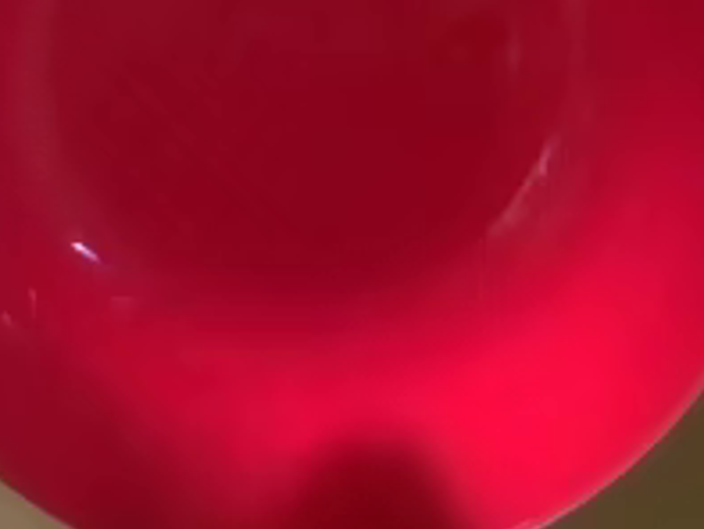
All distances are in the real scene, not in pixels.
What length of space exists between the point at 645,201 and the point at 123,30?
0.144 feet

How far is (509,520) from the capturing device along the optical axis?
0.086 m

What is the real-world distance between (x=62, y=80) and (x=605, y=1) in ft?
0.144

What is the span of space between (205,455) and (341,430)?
0.45 inches

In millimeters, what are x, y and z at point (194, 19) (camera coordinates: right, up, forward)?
(-13, 20, 93)

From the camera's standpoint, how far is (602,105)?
9.4 cm

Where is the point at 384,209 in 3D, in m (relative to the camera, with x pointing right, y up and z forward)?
(0.003, 0.005, 0.097)

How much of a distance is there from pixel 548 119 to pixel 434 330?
2.0 centimetres

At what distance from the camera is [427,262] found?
0.098 metres

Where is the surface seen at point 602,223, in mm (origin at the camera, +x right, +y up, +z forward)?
(20, 3, 95)

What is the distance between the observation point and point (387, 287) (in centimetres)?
9.8

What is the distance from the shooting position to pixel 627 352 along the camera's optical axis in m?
0.091

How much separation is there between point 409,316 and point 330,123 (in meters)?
0.017

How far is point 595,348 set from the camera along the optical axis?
9.3cm

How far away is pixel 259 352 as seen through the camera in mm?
97

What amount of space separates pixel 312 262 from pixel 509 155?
0.019 m

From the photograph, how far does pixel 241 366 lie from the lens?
0.318ft

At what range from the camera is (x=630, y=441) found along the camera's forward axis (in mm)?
88
